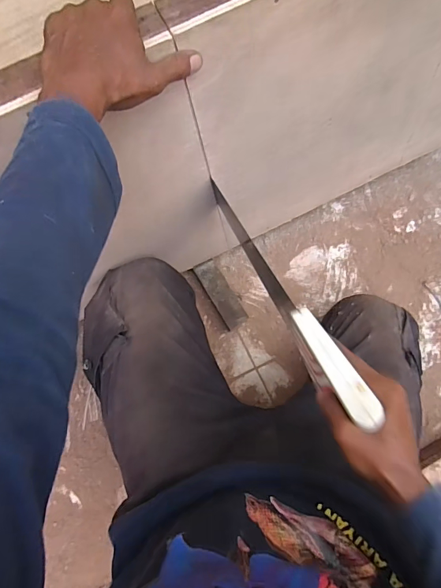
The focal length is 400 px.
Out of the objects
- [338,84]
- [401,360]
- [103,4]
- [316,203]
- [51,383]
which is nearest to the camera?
[51,383]

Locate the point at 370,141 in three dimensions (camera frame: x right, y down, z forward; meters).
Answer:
(0.239, -0.242, 0.628)

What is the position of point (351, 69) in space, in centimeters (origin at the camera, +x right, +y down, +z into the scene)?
(15.9, -27.3, 48.0)

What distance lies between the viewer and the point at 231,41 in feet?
1.251

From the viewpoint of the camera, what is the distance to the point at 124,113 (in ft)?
1.294

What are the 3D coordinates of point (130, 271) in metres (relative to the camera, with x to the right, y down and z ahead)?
(-0.130, -0.032, 0.573)

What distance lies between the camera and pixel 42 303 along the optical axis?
0.242m

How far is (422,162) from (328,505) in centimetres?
65.2

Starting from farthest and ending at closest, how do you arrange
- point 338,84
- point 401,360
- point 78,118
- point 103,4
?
point 401,360 → point 338,84 → point 103,4 → point 78,118

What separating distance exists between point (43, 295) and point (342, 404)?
263mm

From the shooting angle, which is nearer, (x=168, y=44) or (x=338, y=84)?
(x=168, y=44)

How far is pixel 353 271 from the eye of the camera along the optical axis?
75.0 centimetres

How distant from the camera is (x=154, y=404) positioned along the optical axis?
47.8 centimetres

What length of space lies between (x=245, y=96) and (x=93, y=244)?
10.13 inches

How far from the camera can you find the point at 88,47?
0.318 m

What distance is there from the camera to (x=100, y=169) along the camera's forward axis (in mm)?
312

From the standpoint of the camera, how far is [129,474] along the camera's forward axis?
492 millimetres

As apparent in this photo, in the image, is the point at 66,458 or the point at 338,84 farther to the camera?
the point at 66,458

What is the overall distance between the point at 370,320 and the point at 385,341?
41 millimetres

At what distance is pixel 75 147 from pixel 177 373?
29.7cm

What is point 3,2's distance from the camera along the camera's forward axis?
27.87 inches

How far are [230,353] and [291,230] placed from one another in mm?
262

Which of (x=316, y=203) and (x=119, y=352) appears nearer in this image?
(x=119, y=352)
